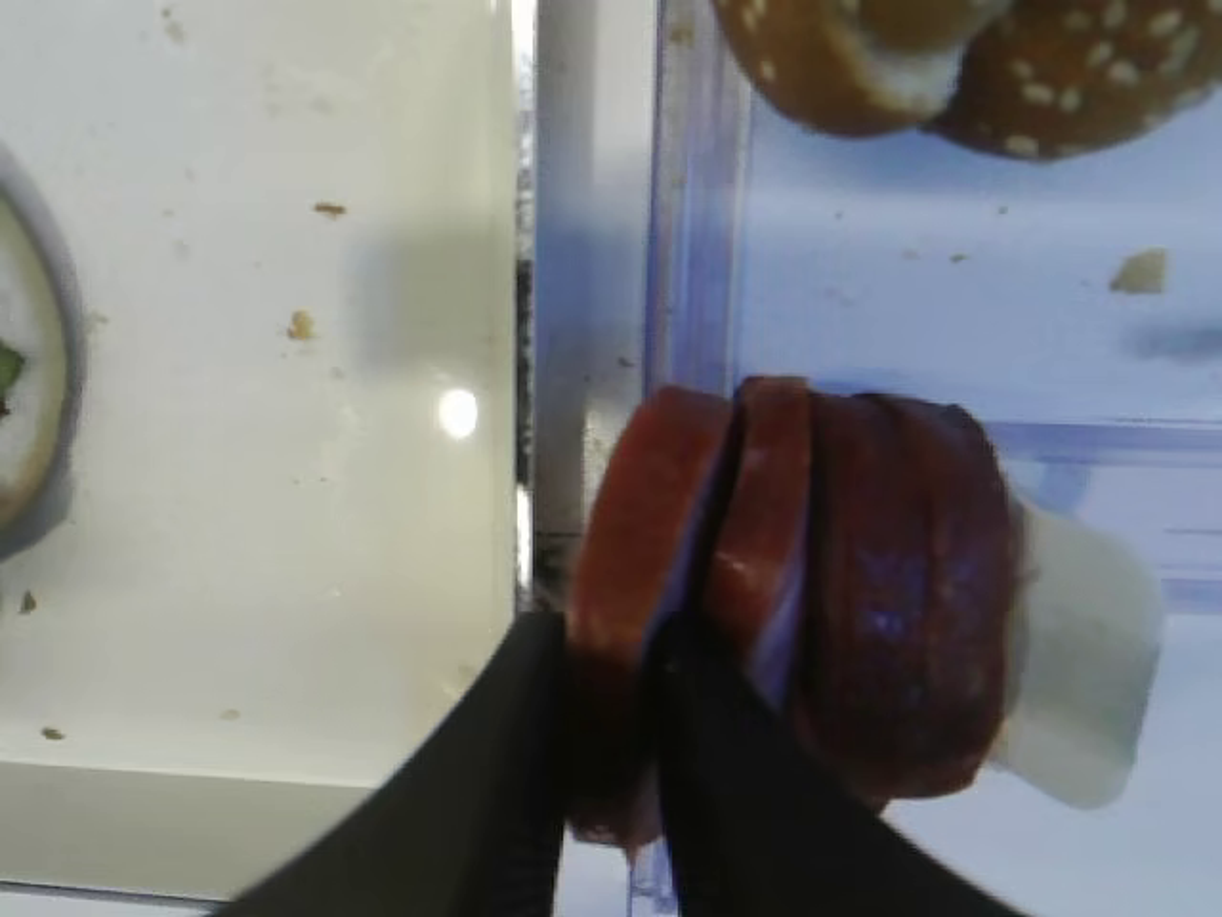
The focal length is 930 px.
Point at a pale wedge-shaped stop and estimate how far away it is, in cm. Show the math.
Position in the image: (1079, 652)
Edges: (1017, 651), (1157, 667)
Span in the image = sqrt((1157 - 1017)**2 + (667 - 651)**2) = 141 px
Real span ~ 1.9 cm
Depth = focal length * real span / span in the image = 930 * 1.9 / 141 = 12.5 cm
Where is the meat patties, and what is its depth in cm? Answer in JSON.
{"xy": [875, 595], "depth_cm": 11.6}
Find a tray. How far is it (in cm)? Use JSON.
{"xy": [231, 480], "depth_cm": 17.7}
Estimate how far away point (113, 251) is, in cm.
16.5
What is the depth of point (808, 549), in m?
0.12
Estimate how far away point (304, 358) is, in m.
0.17
